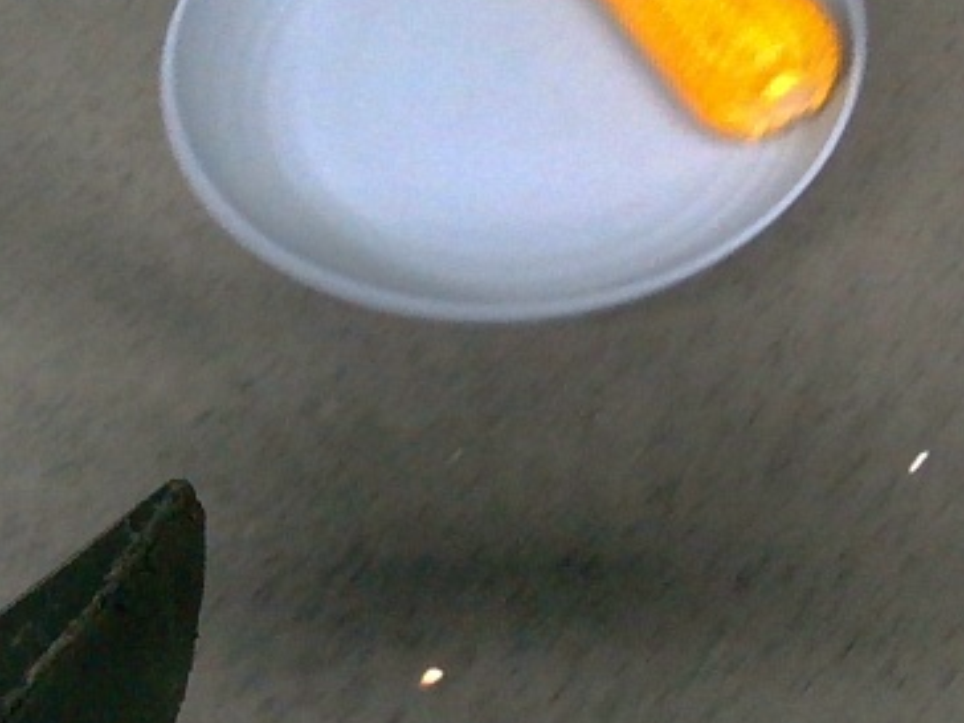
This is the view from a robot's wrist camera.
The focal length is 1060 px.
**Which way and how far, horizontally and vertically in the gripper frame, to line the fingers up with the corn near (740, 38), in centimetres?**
right: 4.7, down: 2.7

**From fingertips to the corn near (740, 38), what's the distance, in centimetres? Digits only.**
23.3

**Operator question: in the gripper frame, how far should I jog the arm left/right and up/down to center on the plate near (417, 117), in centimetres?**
left: 5.3, down: 6.3

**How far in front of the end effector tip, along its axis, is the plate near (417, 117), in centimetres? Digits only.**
25.3

